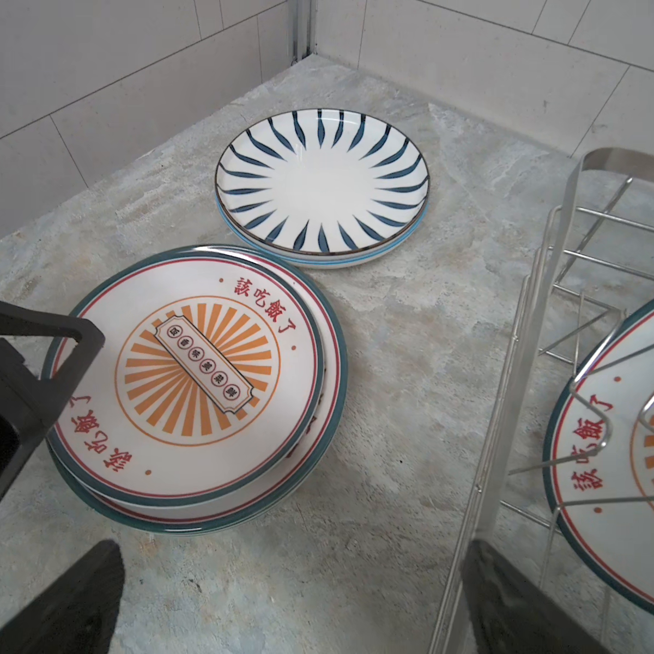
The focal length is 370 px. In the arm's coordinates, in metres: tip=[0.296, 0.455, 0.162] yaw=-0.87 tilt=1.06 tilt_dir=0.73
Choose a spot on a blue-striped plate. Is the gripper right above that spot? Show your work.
Blue-striped plate: at (321, 175)
Going straight down, the gripper lands at: (290, 593)
Offset right in the image ≈ 0.039 m
Offset up in the image ≈ 0.330 m
Image right, in the arm's axes = (cos(yaw), sin(yaw)) = (cos(-0.87), sin(-0.87)) = (0.645, -0.764)
Image up, in the arm's axes = (-sin(yaw), cos(yaw)) = (0.764, 0.645)
Move = offset right · image right + offset up · image up = 0.039 · (0.645, -0.764) + 0.330 · (0.764, 0.645) = (0.277, 0.183) m
New position = tip + move = (0.296, 0.455) + (0.277, 0.183) = (0.573, 0.638) m
Distance to move = √(0.277² + 0.183²) = 0.332 m
Lined up (within 0.02 m)? 0.332 ≥ 0.02, so no
